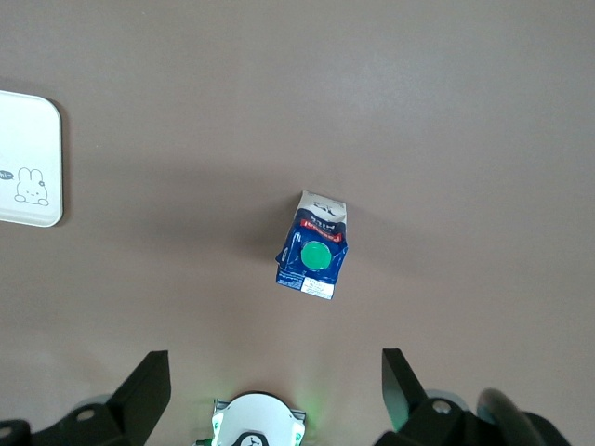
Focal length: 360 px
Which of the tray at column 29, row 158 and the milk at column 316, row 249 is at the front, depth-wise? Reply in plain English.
The closer one is the milk.
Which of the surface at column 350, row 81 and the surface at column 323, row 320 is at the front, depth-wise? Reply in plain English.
The closer one is the surface at column 350, row 81.
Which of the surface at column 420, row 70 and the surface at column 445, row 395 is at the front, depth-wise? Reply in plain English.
The closer one is the surface at column 420, row 70.
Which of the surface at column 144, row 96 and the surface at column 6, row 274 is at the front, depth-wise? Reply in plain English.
The closer one is the surface at column 144, row 96.
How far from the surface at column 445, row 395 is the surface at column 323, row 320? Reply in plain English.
About 290 mm, straight-line.
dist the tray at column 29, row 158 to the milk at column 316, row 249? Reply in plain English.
Around 534 mm.
